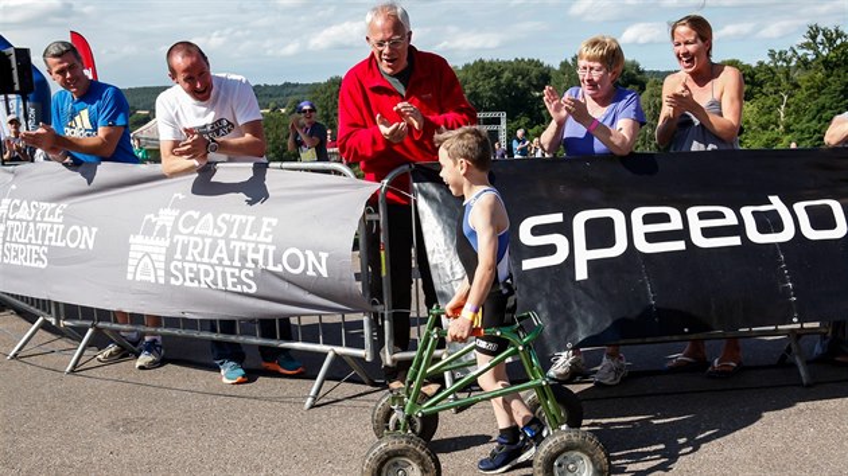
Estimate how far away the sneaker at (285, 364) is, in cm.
691.0
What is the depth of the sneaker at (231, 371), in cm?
676.6
